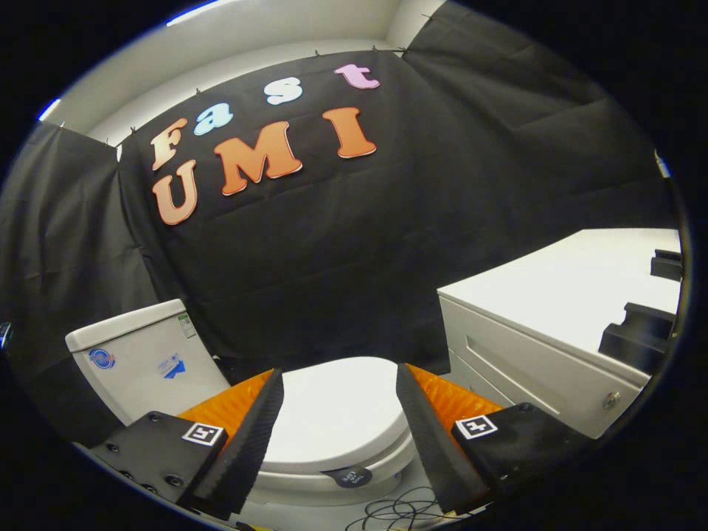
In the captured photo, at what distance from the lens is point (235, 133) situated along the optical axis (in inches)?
38.13

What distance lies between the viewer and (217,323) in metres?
1.20

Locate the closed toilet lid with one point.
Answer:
(338,413)

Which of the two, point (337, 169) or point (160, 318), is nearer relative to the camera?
point (160, 318)

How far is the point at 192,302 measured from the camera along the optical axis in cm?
117.5

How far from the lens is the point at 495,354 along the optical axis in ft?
0.92

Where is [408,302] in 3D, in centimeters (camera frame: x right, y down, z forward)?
(26.5, 20.6, 112.4)

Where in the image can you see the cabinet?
(538,346)

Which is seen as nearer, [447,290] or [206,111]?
[447,290]

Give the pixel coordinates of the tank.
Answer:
(143, 365)

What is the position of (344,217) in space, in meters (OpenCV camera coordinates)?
(-0.040, -0.246, 1.053)

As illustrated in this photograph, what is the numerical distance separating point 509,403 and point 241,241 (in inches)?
48.16

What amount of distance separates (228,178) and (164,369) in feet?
3.44

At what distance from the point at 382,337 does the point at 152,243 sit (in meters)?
1.53

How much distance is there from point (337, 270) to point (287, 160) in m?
0.66

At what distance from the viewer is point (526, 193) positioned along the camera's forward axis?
94.4 cm

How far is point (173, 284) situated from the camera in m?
1.15

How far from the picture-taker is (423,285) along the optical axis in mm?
1106

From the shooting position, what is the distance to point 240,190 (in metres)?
1.03

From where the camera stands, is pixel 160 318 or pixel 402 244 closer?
pixel 160 318
